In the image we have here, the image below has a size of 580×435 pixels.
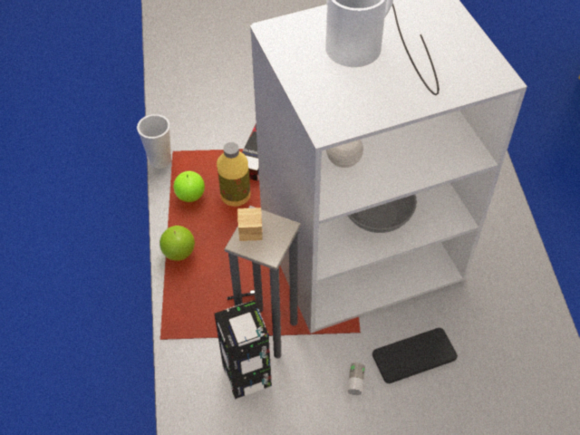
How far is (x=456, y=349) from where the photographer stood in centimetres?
145.7

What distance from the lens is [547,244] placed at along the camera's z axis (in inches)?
93.88

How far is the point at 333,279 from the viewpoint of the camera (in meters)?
1.53

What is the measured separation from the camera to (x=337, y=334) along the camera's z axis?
1476mm

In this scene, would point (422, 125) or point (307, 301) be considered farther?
point (307, 301)

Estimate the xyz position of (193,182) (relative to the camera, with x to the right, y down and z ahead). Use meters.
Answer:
(-0.192, -0.069, 1.617)

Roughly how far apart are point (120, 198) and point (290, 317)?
117.9 centimetres

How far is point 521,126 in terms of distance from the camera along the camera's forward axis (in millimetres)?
2664

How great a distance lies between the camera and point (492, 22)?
9.754 feet

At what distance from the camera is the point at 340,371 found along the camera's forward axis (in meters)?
1.43

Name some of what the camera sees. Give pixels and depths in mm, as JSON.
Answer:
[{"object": "ball", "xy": [346, 154], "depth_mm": 1224}, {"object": "phone", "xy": [414, 355], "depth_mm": 1441}]

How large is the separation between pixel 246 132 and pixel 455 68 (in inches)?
27.46

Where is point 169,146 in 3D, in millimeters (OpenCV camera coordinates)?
(-249, -147, 1682)

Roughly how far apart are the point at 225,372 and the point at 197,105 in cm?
66.3

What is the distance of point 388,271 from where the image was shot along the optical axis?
1544mm

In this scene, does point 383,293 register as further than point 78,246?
No

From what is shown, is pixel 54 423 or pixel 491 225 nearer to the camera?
pixel 491 225

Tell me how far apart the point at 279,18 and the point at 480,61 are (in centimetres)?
30.5
